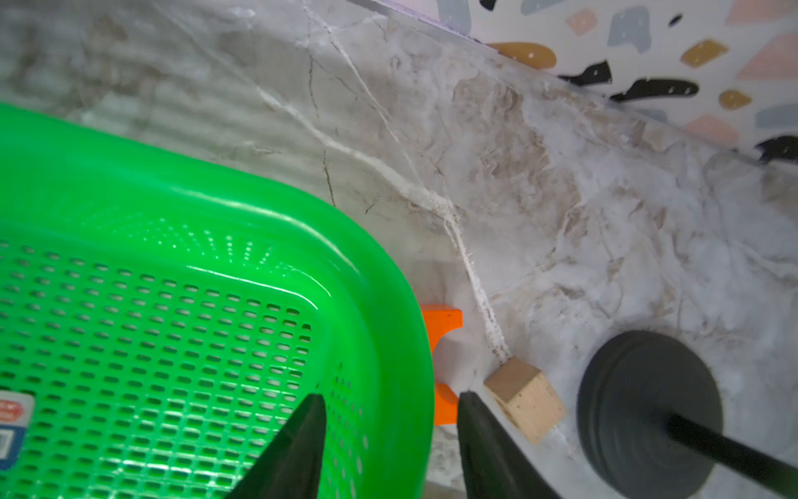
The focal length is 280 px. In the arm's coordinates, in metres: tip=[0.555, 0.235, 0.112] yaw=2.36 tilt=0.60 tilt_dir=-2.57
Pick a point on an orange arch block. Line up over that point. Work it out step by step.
Orange arch block: pixel (442, 317)
Spot straight below the gripper: (395, 407)
Gap right in the picture: about 0.036 m
Gap up in the picture: about 0.022 m
Picture right, in the arm's axes = (cos(yaw), sin(yaw)) = (cos(2.36), sin(2.36)) = (-0.710, 0.704)
Picture up, in the arm's axes = (-sin(yaw), cos(yaw)) = (-0.704, -0.710)
Move = gap right * picture right + gap up * picture up = 0.036 * (-0.710, 0.704) + 0.022 * (-0.704, -0.710) = (-0.041, 0.010) m
Target = tip + move = (0.555, 0.235) + (-0.041, 0.010) = (0.514, 0.245) m
Distance to move = sqrt((-0.041)^2 + 0.010^2) = 0.042 m
Lined up to begin with (within 0.02 m)? 0.042 >= 0.02, so no
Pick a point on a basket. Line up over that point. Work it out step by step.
Basket: pixel (198, 297)
Spot straight below the gripper: (395, 407)
Gap right in the picture: about -0.105 m
Gap up in the picture: about 0.032 m
Picture right, in the arm's axes = (cos(yaw), sin(yaw)) = (cos(2.36), sin(2.36)) = (-0.710, 0.704)
Picture up, in the arm's axes = (-sin(yaw), cos(yaw)) = (-0.704, -0.710)
Move = gap right * picture right + gap up * picture up = -0.105 * (-0.710, 0.704) + 0.032 * (-0.704, -0.710) = (0.052, -0.097) m
Target = tip + move = (0.555, 0.235) + (0.052, -0.097) = (0.607, 0.138) m
Distance to move = sqrt(0.052^2 + (-0.097)^2) = 0.110 m
Lined up to begin with (within 0.02 m)? 0.110 >= 0.02, so no
